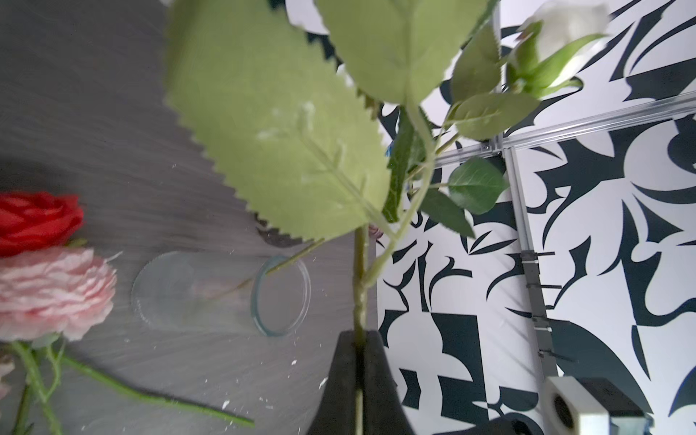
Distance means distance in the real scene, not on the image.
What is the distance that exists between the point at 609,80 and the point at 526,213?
1.084ft

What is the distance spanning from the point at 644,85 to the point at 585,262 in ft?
1.339

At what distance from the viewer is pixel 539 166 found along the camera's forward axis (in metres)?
0.723

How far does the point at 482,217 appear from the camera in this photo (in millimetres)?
767

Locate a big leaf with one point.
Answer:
(278, 143)

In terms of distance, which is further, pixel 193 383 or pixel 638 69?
pixel 638 69

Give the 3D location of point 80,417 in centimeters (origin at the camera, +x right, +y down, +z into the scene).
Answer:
(-26.5, 18.7, 23.3)

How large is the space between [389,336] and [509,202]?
0.557m

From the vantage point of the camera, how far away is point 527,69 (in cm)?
16.5

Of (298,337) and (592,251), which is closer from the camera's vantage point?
(298,337)

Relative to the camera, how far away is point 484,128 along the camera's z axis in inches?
6.60

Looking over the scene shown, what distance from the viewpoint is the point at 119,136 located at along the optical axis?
0.283 meters

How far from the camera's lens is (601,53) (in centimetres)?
47.6

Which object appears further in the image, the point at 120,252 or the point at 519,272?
the point at 519,272

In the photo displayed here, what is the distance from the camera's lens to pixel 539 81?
166 mm

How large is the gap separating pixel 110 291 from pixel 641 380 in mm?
949

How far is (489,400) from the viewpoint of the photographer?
0.660 m

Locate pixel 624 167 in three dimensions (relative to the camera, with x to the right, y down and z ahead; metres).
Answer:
(0.693, -0.098, 0.629)
